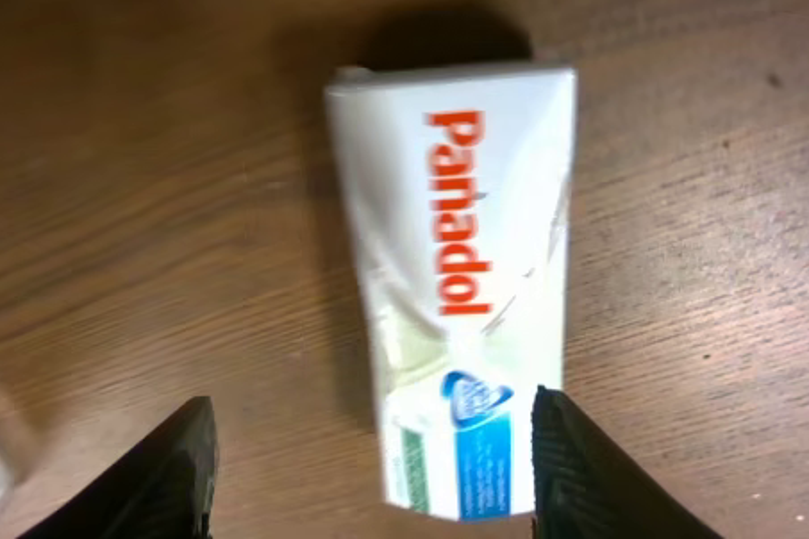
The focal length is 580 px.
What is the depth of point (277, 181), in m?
0.163
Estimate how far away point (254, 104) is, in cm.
15.6
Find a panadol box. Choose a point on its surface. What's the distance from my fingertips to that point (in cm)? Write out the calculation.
Where the fingertips would meet: at (350, 428), depth ≈ 9.5 cm
Panadol box: at (454, 136), depth ≈ 12.5 cm
Forward = object depth - fingertip depth = 12.5 - 9.5 = 3.0 cm
Right of the fingertips ≈ 2.2 cm
Down from the fingertips ≈ -5.2 cm
Straight-line distance = √(forward² + right² + down²) = √(3.0² + 2.2² + (-5.2)²) = 6.4 cm
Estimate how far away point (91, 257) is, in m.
0.178
